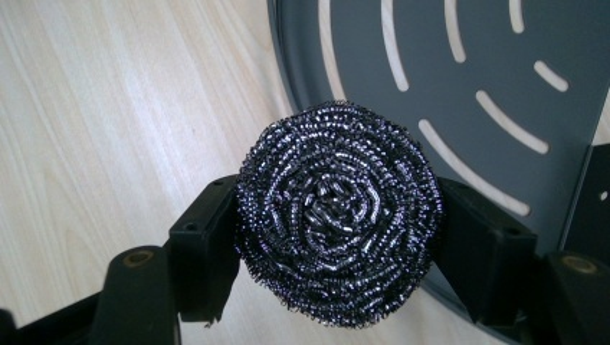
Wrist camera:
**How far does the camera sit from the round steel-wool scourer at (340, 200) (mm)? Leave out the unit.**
78

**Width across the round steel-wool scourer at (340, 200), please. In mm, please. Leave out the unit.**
54

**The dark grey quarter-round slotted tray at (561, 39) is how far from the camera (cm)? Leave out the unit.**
19.5

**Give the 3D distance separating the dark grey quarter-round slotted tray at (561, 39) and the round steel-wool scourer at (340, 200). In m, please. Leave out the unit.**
0.212

